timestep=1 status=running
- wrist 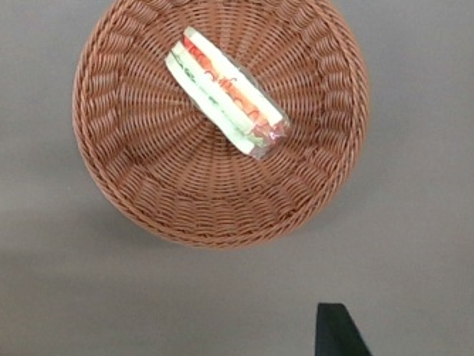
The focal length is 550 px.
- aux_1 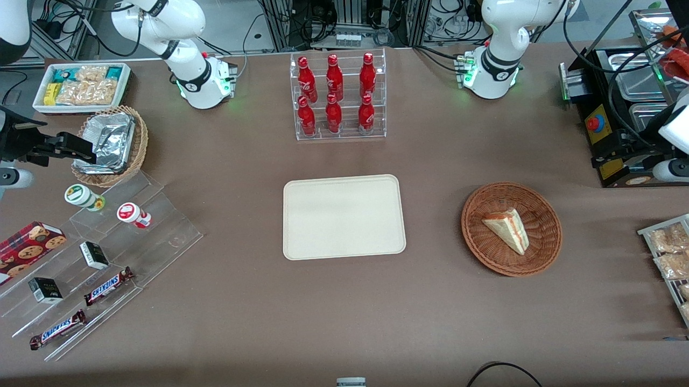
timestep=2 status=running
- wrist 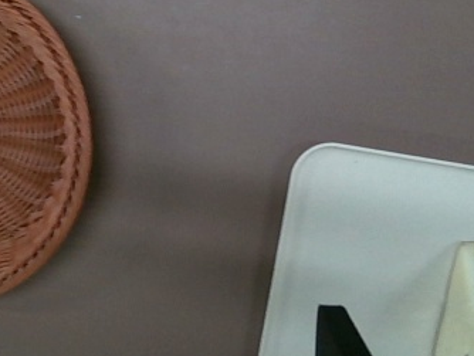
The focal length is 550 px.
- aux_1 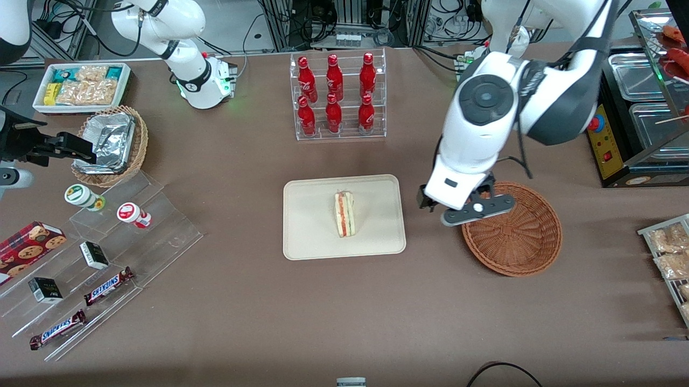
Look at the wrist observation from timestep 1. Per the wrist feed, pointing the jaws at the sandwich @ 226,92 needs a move up.
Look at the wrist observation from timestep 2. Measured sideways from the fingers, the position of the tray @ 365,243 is 15.9 centimeters right.
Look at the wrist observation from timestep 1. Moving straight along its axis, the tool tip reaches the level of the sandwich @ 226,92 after 34.5 centimeters.
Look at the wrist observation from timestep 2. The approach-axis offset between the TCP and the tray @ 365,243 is 30.7 centimeters.
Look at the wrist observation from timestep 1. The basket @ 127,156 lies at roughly 59.2 centimeters from the camera.
